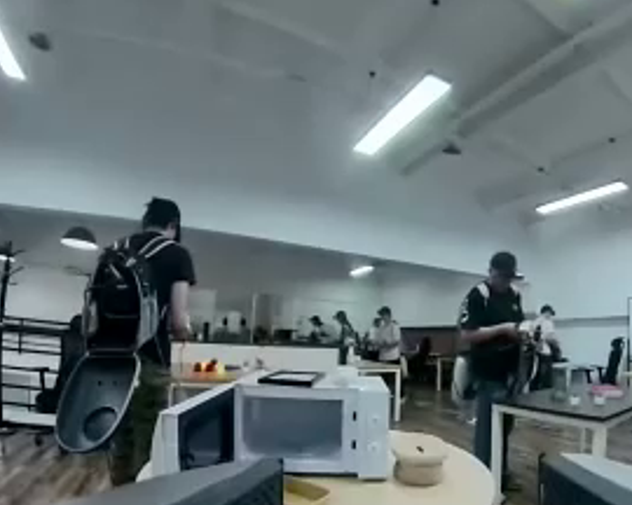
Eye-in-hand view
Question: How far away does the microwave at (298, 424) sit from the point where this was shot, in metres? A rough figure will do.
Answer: Approximately 1.04 metres.

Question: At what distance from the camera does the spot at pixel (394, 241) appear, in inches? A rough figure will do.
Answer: That's 177 inches.

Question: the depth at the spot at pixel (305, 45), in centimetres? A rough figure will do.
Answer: 324 centimetres from the camera.

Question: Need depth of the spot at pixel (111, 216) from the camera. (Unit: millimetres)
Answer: About 3588 millimetres from the camera.

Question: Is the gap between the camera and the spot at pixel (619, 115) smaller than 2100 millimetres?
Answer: no

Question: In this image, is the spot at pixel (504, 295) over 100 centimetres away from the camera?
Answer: yes

